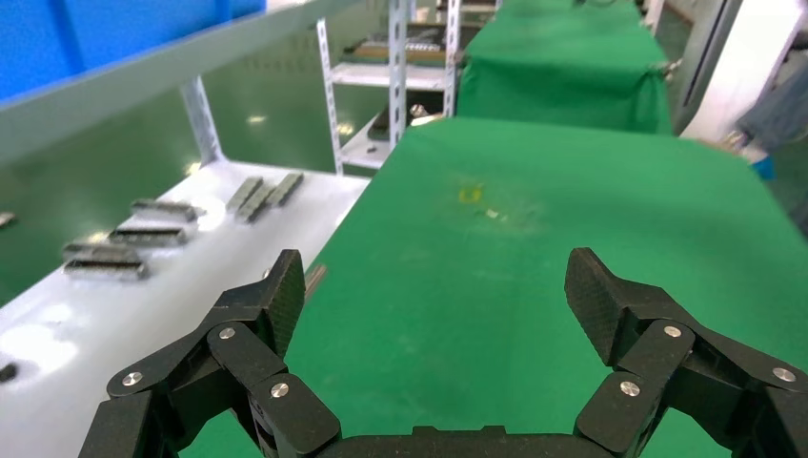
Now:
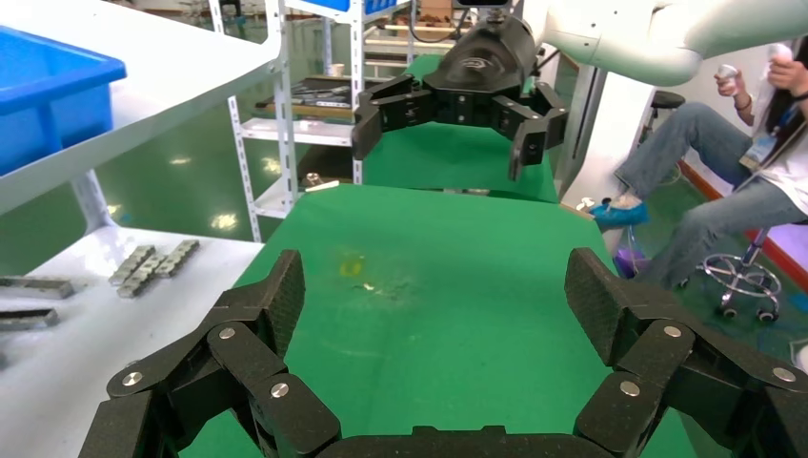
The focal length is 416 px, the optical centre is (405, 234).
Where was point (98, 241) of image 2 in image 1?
[212, 173]
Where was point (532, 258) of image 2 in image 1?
[672, 191]
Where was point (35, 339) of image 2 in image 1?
[170, 254]
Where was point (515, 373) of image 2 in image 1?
hidden
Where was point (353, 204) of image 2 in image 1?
[463, 136]
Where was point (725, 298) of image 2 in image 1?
out of view
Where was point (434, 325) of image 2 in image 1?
[569, 253]
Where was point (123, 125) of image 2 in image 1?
[273, 8]
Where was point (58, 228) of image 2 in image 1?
[161, 179]
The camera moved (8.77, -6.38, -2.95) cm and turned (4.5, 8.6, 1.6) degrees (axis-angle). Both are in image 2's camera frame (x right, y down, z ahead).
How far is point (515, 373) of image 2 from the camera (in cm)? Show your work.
Match in image 1: hidden, so can't triangulate
Depth ≈ 50.9 cm
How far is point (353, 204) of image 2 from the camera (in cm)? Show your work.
Match in image 1: (463, 136)
Lens distortion: small
With the camera's turn undone = (463, 136) rotated by (-4.5, -8.6, -1.6) degrees = (398, 170)
Parallax in x = 398 - 353 = 45 px
Pixels from centre = 398 - 405 = -7 px
Depth = (focal length × move right - pixels from centre × move ahead) / parallax = (416 × 8.77 - (-7) × (-2.95)) / 45 = (3648.32 - 20.65) / 45 = 3627.67 / 45 = 80.6 cm
